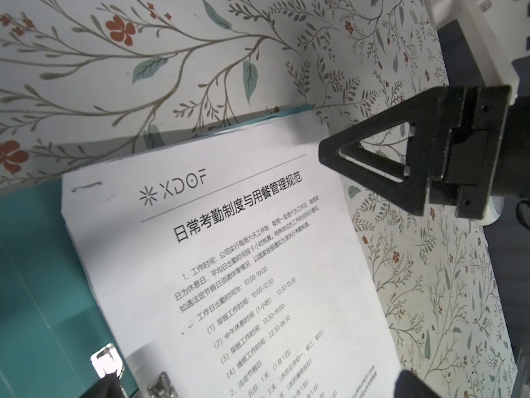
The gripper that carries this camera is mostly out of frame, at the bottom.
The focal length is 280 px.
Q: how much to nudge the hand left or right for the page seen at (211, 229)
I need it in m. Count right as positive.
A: -0.027
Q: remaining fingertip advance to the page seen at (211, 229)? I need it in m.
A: 0.096
